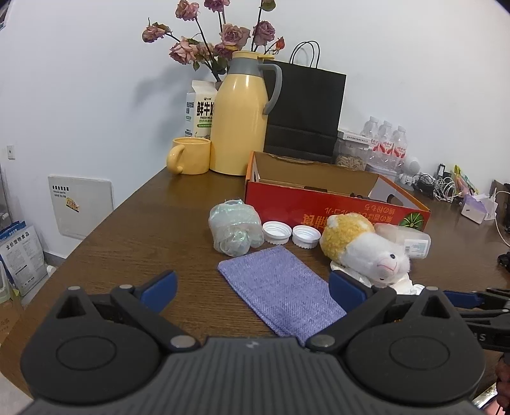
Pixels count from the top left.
Which direction must the plush toy be moved, horizontally, to be centred in the photograph?
left
The black paper bag seen at (306, 112) is where the purple cloth pouch needs to go. Does it have to move closer to the camera or farther from the camera?
farther
Which vertical direction in the image is the open red cardboard box seen at (331, 207) from the purple cloth pouch? Answer up or down.
up
Is the crumpled plastic wrap seen at (234, 230) less than 0.02 m in width?
No.
Tell me whether the black paper bag seen at (306, 112) needs to go down or up in the image to reach the purple cloth pouch.
down
